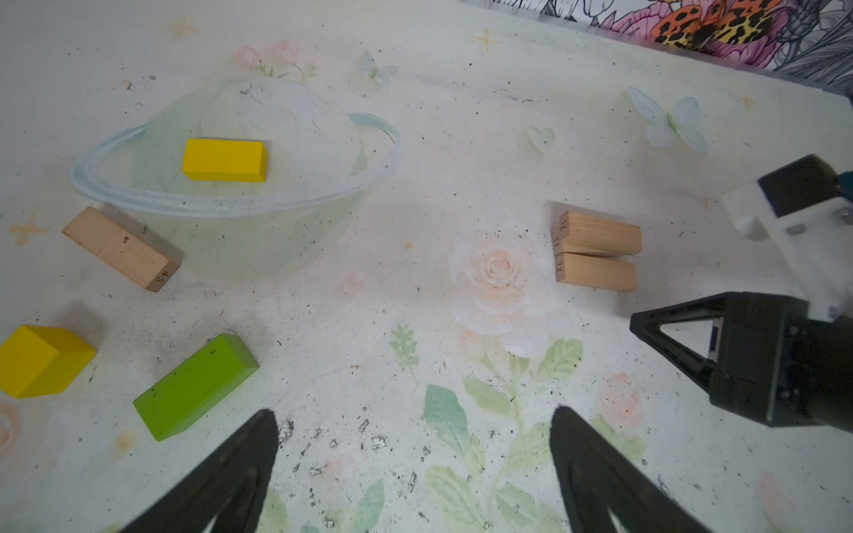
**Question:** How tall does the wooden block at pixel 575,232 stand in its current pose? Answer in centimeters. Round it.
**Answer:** 3 centimeters

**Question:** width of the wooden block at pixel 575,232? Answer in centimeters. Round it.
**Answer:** 3 centimeters

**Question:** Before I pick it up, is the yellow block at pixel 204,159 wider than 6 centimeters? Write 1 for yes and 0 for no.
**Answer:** 0

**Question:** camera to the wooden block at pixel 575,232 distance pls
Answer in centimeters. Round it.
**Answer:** 27 centimeters

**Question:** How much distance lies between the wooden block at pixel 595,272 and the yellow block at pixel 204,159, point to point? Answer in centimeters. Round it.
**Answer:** 36 centimeters

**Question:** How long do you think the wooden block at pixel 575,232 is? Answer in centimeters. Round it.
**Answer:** 8 centimeters

